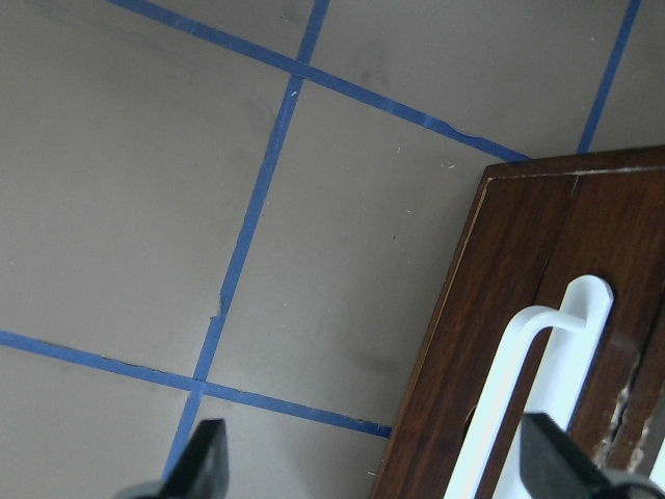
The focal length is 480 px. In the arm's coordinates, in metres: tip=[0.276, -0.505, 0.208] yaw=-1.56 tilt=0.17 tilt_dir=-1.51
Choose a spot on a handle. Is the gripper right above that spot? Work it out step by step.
Handle: at (578, 322)
Spot straight below the gripper: (305, 303)
Gap right in the picture ≈ 0.113 m
Gap up in the picture ≈ 0.017 m, after correcting for the viewing angle (in raw pixels, the point is below the landing spot)
Picture right, in the arm's axes = (cos(yaw), sin(yaw)) = (cos(-1.56), sin(-1.56)) = (0.011, -1.000)
Picture up, in the arm's axes = (-sin(yaw), cos(yaw)) = (1.000, 0.011)
Move = gap right · picture right + gap up · picture up = 0.113 · (0.011, -1.000) + 0.017 · (1.000, 0.011) = (0.018, -0.113) m
Goal = tip + move = (0.276, -0.505) + (0.018, -0.113) = (0.294, -0.618) m
Distance to move = √(0.018² + (-0.113)²) = 0.114 m
Lined up (within 0.02 m)? 0.114 ≥ 0.02, so no
